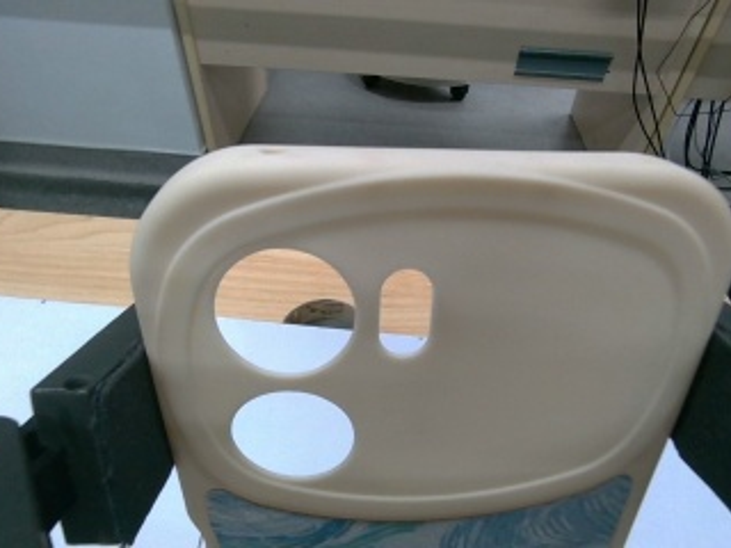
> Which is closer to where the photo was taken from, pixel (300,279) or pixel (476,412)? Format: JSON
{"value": "pixel (476,412)"}
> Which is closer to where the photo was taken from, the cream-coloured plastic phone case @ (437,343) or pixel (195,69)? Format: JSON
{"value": "cream-coloured plastic phone case @ (437,343)"}
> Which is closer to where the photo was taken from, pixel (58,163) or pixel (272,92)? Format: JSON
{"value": "pixel (58,163)"}
